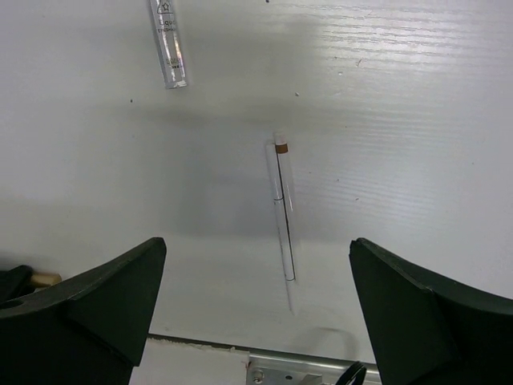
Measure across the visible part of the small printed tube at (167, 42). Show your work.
Actual span ≈ 1.6 cm
Opposite edges: (156, 45), (180, 40)
Span in pixels = sqrt((180 - 156)^2 + (45 - 40)^2) = 25 px
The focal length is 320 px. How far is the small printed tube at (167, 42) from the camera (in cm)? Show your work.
Distance = focal length * actual span / span in pixels = 320 * 1.6 / 25 = 20.5 cm
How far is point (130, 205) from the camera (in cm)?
24.7
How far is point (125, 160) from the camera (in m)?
0.23
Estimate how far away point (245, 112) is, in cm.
20.7
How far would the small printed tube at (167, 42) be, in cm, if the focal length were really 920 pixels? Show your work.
Distance = focal length * actual span / span in pixels = 920 * 1.6 / 25 = 58.9 cm
